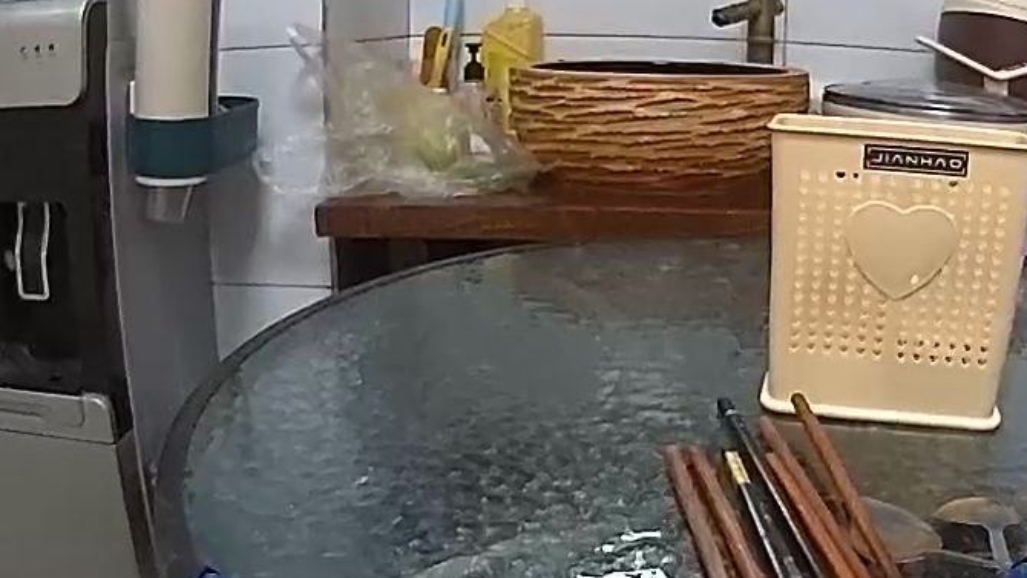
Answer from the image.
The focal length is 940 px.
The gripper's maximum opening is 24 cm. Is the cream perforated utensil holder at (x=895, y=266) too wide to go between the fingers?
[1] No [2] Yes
[1] No
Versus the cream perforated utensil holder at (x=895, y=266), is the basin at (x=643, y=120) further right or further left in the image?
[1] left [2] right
[1] left
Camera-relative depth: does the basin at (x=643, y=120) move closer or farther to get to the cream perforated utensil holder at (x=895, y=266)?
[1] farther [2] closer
[2] closer
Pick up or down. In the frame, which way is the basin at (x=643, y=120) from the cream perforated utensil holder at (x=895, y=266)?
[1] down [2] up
[2] up
